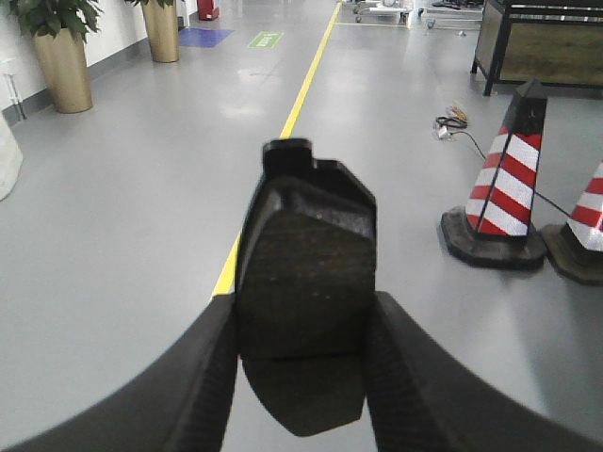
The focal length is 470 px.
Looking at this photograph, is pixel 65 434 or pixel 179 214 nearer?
pixel 65 434

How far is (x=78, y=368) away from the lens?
4.401 feet

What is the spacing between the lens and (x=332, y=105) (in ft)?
10.766

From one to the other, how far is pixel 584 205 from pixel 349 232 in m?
1.973

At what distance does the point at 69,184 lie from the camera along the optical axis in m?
2.278

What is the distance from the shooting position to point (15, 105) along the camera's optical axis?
2.845 meters

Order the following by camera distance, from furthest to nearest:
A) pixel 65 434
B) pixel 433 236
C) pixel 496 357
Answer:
pixel 433 236, pixel 496 357, pixel 65 434

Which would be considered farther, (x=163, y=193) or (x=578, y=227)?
(x=163, y=193)

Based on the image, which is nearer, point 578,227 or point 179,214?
point 578,227

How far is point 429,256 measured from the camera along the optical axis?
1.831m

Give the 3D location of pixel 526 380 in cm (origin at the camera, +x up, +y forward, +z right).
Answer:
(-48.9, 133.5, 64.4)

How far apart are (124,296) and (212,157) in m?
1.111

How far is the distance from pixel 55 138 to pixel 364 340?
9.905 feet

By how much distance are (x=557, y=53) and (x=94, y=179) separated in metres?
3.146

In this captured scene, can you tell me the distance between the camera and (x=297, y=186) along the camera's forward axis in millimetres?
118

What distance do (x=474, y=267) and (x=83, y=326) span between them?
1385 mm

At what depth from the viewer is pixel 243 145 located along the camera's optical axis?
2.672 m

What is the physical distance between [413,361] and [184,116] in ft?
10.305

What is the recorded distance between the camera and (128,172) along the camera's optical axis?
237.5cm

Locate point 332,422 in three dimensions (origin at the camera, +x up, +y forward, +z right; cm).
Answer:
(-7.2, 15.7, 1.1)

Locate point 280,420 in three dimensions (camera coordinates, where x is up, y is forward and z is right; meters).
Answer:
(-0.071, 0.158, -0.007)

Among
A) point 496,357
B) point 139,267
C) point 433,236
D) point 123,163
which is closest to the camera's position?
point 496,357

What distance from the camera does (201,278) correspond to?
1673 mm
